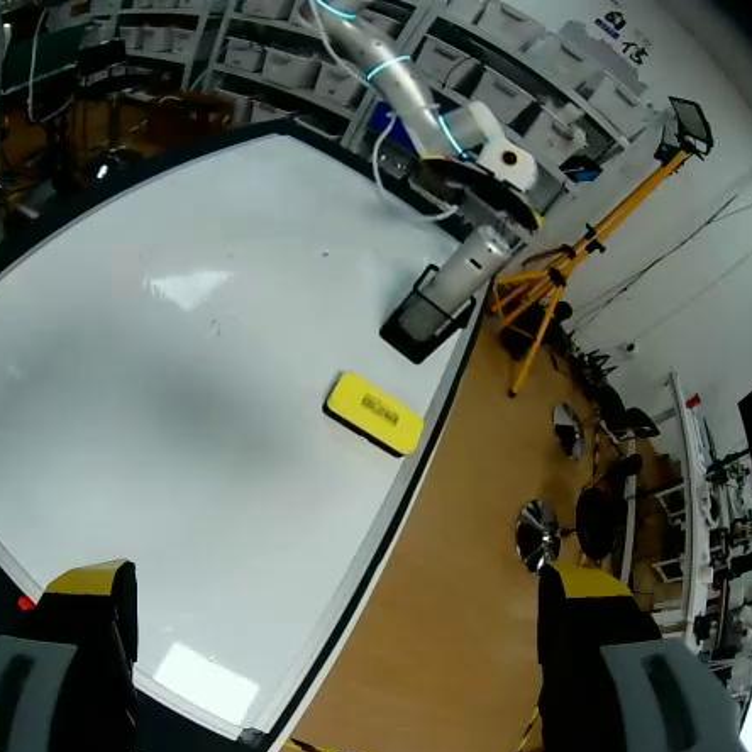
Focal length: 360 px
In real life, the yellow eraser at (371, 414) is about 11.3 centimeters long.
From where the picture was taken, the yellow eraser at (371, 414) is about 38.3 centimeters away.
